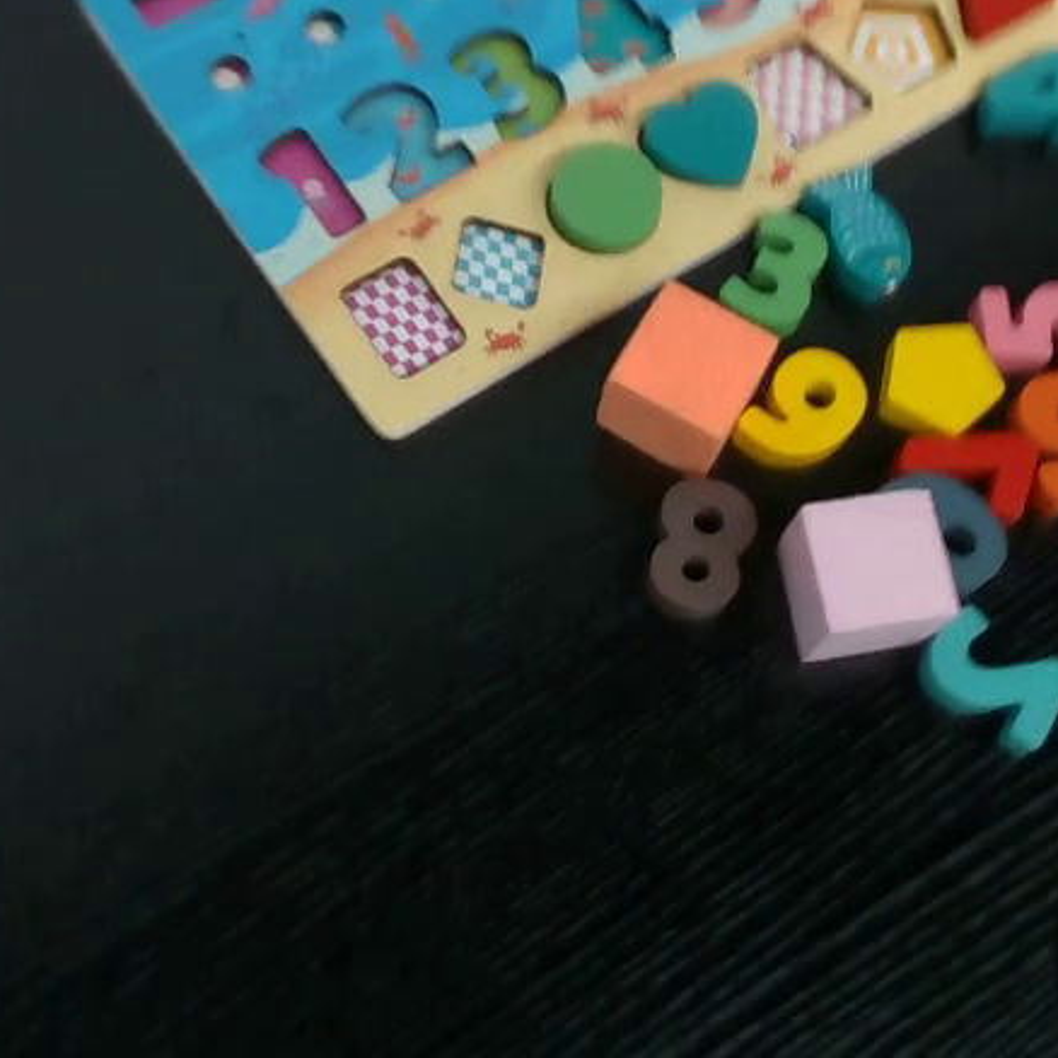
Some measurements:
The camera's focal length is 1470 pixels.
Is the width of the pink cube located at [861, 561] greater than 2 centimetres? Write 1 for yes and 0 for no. 1
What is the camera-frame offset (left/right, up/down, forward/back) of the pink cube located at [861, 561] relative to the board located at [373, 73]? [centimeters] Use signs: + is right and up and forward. (15, -16, -9)
